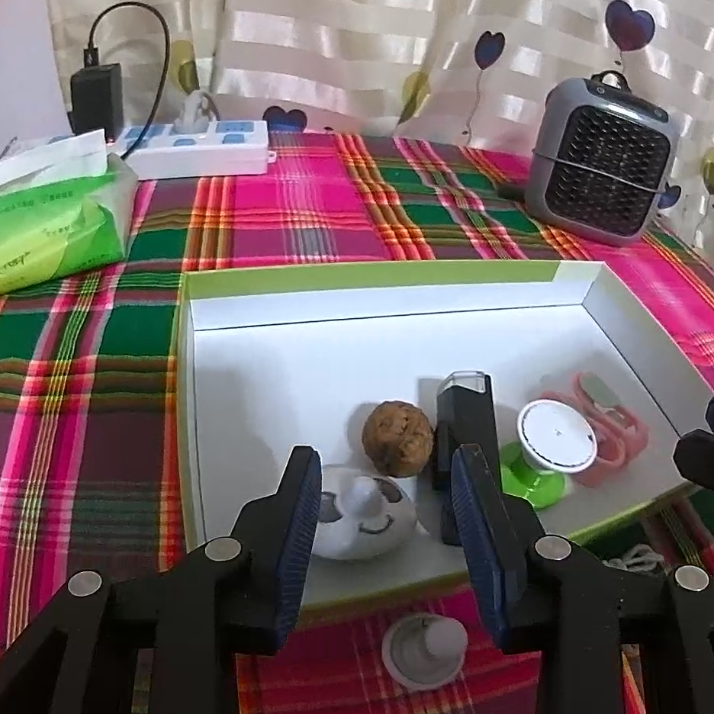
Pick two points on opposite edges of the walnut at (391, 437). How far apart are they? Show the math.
True size ≈ 2.6 cm
Edge pixels: (363, 430), (431, 447)
Size in the image = √((431 - 363)² + (447 - 430)²) = 70 px
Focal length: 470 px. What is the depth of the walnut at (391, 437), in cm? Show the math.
Depth = focal length × true size / size in the image = 470 × 2.6 / 70 = 17.5 cm
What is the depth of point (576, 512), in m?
0.177
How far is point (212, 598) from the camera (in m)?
0.064
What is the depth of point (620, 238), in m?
0.366
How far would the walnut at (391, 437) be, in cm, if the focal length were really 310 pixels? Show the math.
Depth = focal length × true size / size in the image = 310 × 2.6 / 70 = 11.5 cm
